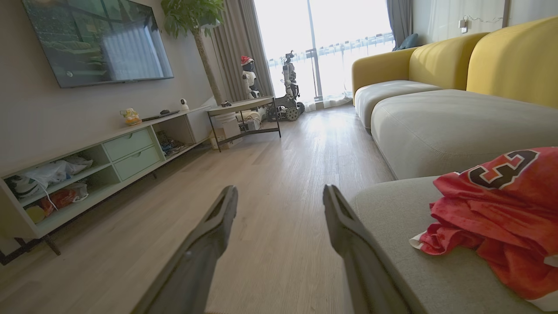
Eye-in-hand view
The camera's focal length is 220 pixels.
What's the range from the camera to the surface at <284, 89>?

365 centimeters

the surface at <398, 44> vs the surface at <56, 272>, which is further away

the surface at <398, 44>

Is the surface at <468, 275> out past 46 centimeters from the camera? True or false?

false

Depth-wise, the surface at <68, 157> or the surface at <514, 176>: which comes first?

the surface at <514, 176>

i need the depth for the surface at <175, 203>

144 centimeters

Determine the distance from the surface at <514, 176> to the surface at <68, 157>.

193 centimeters

